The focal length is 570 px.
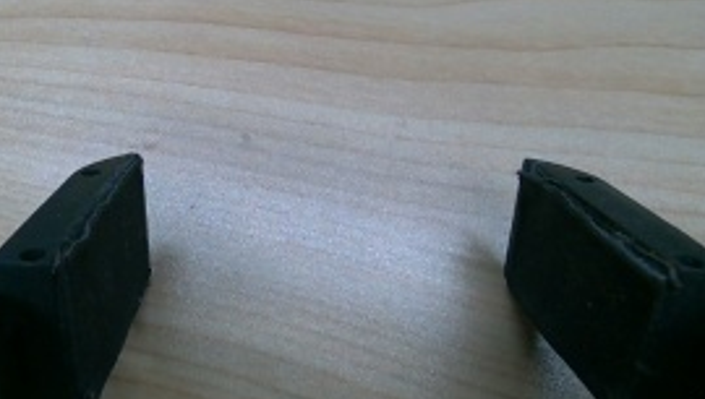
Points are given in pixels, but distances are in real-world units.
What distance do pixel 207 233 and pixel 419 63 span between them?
0.061 metres

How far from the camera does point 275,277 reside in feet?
0.342

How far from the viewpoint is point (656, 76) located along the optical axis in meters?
0.136

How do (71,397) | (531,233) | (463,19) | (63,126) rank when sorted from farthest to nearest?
(463,19)
(63,126)
(531,233)
(71,397)

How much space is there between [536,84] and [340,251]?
0.198 ft

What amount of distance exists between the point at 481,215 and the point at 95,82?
87 millimetres

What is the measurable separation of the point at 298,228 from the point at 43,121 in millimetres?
60

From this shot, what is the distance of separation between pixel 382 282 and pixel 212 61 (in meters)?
0.062

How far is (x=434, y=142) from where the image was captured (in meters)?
0.121

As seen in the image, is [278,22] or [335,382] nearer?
[335,382]

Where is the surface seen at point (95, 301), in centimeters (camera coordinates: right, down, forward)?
(-3.3, 1.3, 6.9)

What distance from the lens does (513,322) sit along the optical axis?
0.349 feet

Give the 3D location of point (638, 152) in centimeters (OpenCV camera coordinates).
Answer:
(5.9, -1.0, 12.6)

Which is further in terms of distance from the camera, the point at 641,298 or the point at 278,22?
the point at 278,22

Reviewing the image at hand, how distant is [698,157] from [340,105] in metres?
0.075

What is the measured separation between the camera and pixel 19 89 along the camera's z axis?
11.5 cm

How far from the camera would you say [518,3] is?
14.2cm

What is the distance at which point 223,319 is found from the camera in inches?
3.93

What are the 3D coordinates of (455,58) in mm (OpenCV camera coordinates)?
(23, -32, 132)

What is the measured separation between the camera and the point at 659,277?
2.55 inches

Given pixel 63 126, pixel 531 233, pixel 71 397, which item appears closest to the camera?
pixel 71 397

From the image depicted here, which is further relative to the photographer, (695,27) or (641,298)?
(695,27)

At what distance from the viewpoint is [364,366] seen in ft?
0.326
